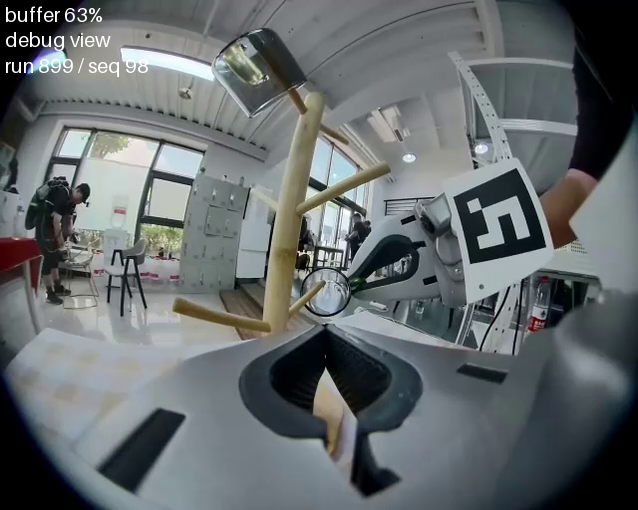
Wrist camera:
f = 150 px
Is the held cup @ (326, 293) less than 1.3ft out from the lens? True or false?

true

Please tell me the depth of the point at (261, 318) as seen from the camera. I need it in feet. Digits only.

5.1

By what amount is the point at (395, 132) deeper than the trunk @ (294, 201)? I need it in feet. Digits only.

11.8

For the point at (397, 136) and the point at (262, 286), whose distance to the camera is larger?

point at (397, 136)

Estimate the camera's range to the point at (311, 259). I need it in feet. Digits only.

12.7

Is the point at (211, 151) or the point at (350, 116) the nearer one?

point at (350, 116)

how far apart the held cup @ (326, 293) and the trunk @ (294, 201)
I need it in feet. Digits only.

0.4

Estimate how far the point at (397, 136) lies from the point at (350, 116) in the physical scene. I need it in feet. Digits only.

12.2

